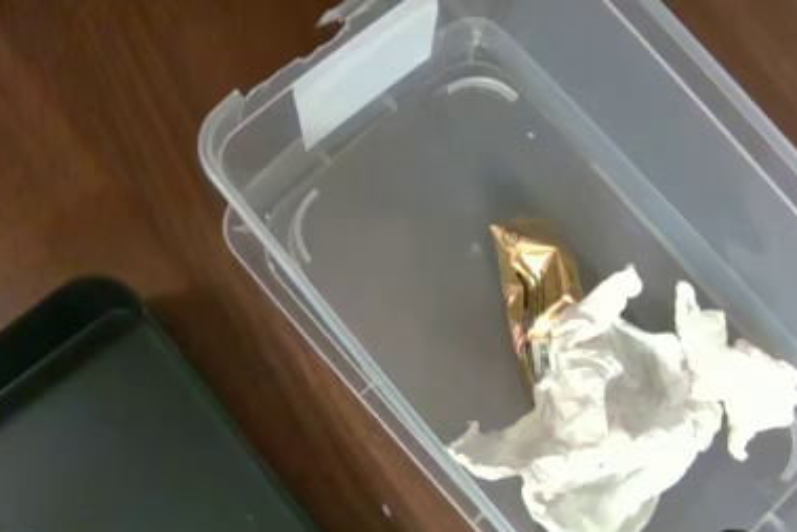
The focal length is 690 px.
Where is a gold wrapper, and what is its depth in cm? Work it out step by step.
Location: (537, 263)
Endpoints: (505, 306), (582, 292)
Size in the image = sqrt((582 - 505)^2 + (306 - 292)^2) = 78 px
Physical size: about 4.0 cm
Distance = focal length * physical size / size in the image = 690 * 4.0 / 78 = 35.4 cm
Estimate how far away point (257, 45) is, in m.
0.373
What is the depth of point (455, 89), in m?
0.374
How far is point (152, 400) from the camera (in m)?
0.341
